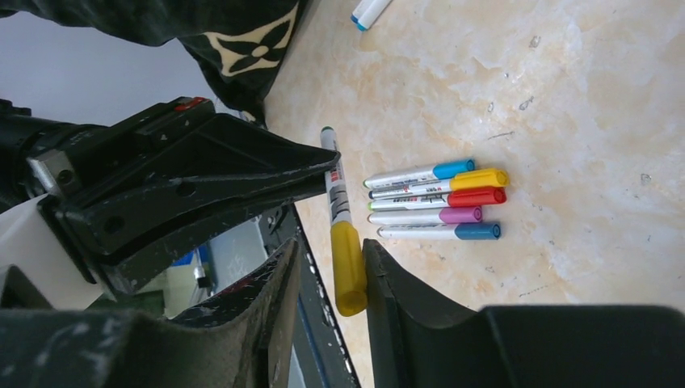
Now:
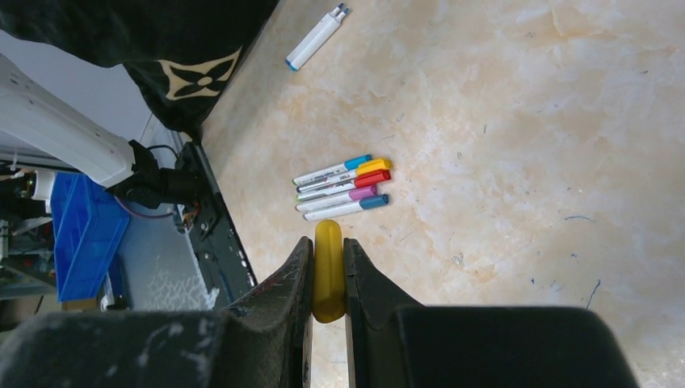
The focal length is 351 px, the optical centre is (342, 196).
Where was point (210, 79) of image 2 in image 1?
[265, 48]
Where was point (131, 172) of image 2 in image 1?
hidden
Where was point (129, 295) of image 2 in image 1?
[215, 272]
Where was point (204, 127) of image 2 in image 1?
[267, 103]
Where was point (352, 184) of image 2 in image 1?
[445, 201]
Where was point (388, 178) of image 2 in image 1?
[503, 200]
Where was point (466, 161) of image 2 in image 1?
[661, 191]
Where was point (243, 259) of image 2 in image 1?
[312, 265]
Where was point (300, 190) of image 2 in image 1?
[373, 196]
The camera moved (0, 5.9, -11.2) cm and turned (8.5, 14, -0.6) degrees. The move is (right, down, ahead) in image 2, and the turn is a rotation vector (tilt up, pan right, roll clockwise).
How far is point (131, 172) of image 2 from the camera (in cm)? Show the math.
Match in image 1: hidden, so can't triangulate
Estimated depth ≈ 50.2 cm
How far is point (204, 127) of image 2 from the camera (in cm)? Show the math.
Match in image 1: (267, 103)
Lens distortion: small
With the camera's turn undone = (267, 103) rotated by (-8.5, -14, 0.6) degrees = (175, 150)
Parallax in x = 175 − 204 = -29 px
Pixels from centre = 175 − 342 = -167 px
Depth = (focal length × move right − pixels from centre × move ahead) / parallax = (351 × 0 − (-167) × (-11.2)) / (-29) = (0 − 1870.4) / (-29) = -1870.4 / (-29) = 64.5 cm
